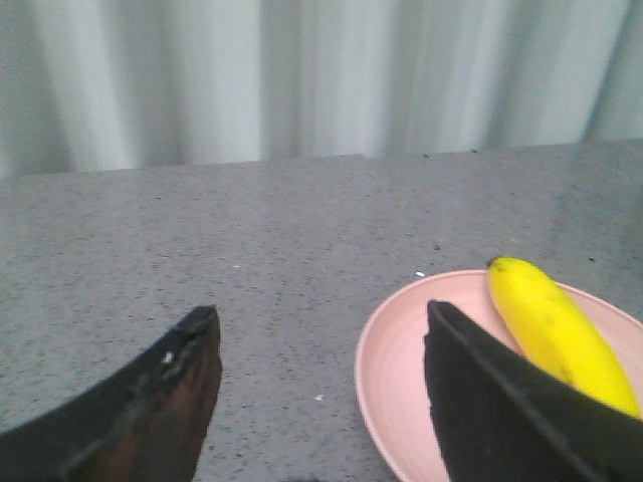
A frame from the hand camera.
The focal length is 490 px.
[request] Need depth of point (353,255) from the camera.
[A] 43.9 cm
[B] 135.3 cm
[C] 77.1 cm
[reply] [A] 43.9 cm
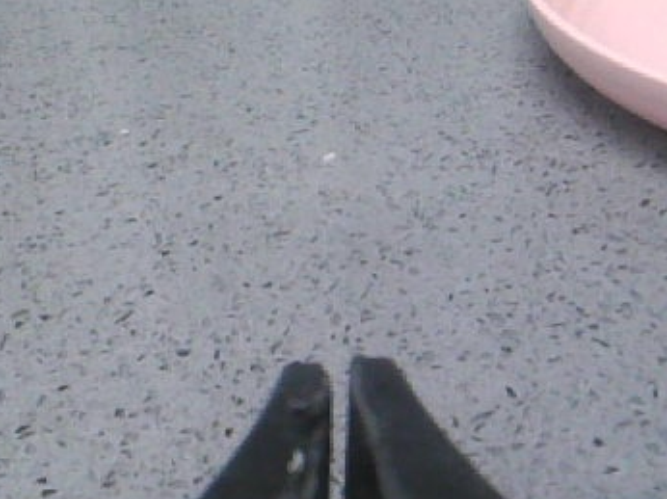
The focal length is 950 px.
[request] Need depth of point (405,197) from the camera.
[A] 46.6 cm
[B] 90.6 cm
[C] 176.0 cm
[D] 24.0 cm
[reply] [D] 24.0 cm
